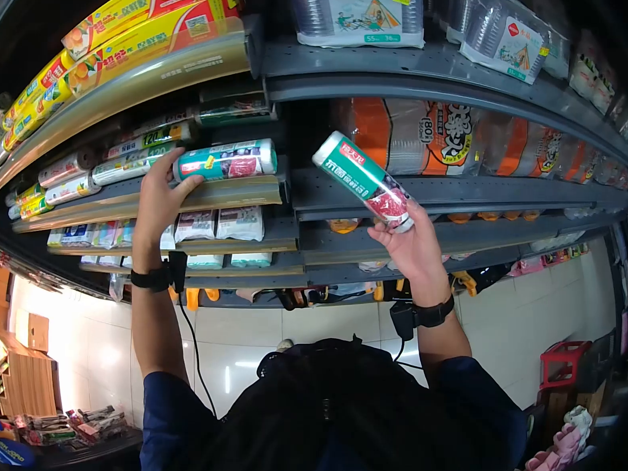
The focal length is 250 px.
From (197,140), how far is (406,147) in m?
0.405

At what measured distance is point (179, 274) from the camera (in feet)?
1.218

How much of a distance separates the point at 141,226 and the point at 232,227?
29.6 cm

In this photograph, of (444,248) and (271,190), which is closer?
(271,190)

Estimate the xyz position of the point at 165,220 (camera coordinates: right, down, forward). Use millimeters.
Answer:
(-218, -21, 316)

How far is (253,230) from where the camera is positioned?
59.2 cm

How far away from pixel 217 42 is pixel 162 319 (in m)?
0.376

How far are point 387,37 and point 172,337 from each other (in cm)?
52.4

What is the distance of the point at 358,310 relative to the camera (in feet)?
4.472

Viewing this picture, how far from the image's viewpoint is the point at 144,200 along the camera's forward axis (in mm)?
296

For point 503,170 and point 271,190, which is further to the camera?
point 503,170

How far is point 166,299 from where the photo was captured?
334 millimetres

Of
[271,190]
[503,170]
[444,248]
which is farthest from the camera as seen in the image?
[444,248]

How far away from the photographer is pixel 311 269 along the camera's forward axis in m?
0.999

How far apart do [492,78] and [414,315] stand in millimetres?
379

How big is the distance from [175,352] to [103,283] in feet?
4.619

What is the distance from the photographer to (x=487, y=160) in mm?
454

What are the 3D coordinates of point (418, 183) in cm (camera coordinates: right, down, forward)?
(22.5, -10.9, 48.4)

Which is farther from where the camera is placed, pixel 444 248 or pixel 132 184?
pixel 444 248

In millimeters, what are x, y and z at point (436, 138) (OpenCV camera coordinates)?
(230, -174, 389)

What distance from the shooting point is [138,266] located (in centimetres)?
29.0

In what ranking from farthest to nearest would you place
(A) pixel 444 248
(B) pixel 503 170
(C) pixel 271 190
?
(A) pixel 444 248 → (B) pixel 503 170 → (C) pixel 271 190

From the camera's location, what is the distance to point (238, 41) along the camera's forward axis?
0.157 metres
